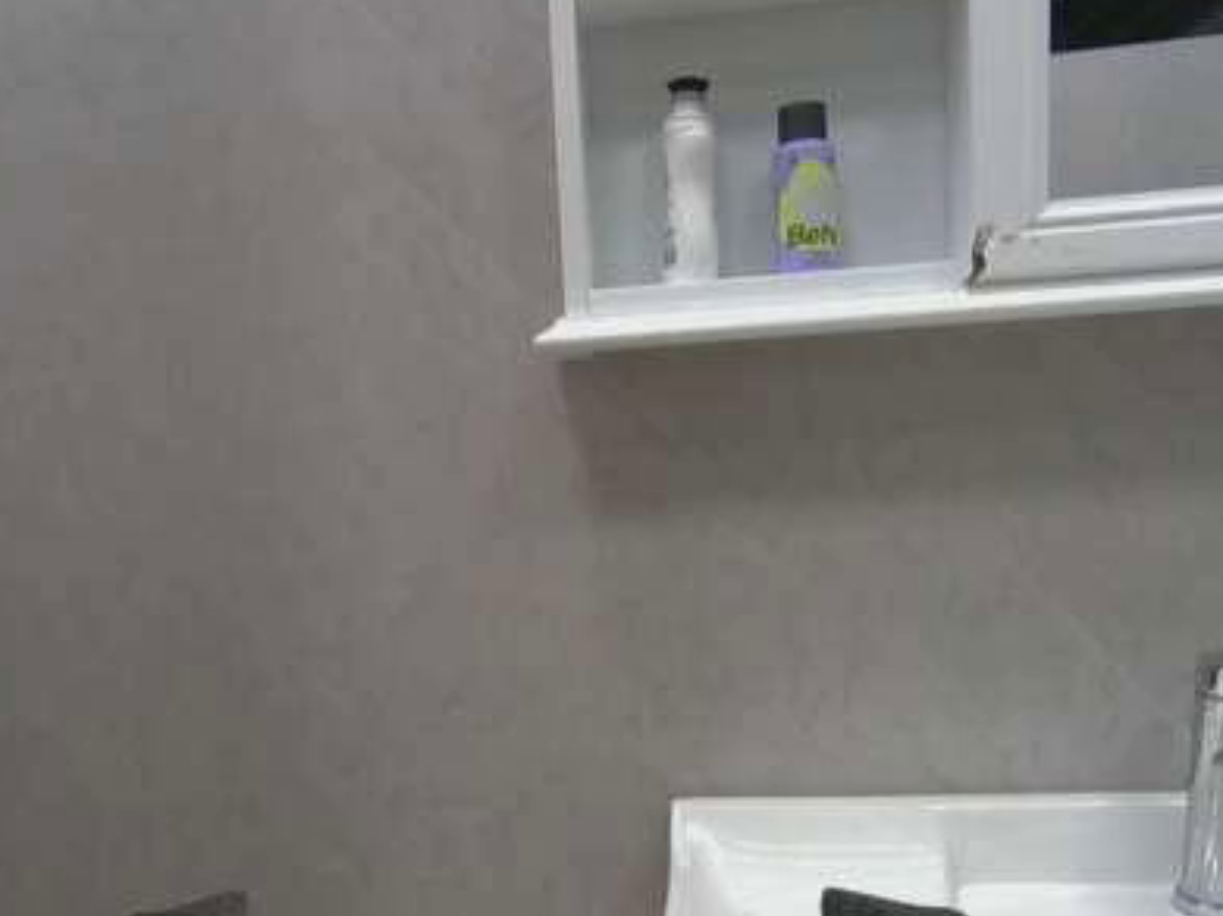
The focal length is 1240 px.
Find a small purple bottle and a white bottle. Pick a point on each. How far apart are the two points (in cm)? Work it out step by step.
Small purple bottle: at (804, 158), depth ≈ 87.7 cm
White bottle: at (688, 130), depth ≈ 89.1 cm
Offset across the image ≈ 8.4 cm
Depth offset = 89.1 - 87.7 = 1.4 cm
Total distance = √(offset across the image² + depth offset²) = √(8.4² + 1.4²) = 8.5 cm
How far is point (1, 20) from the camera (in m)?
1.05
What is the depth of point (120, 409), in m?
1.08
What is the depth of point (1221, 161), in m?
0.83
